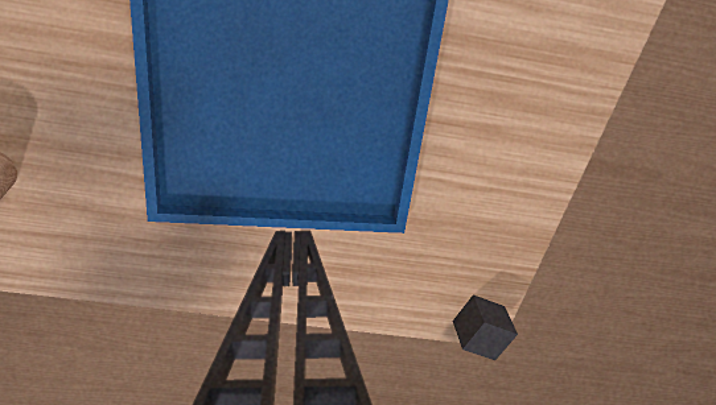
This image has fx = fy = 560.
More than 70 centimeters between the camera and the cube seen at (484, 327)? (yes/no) no
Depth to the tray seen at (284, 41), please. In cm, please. ~27.5 centimeters
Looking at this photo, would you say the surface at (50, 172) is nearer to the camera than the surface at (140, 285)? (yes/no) yes
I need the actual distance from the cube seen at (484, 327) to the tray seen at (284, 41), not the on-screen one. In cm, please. ~21.5 centimeters
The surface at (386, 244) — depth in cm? ~35.3 centimeters
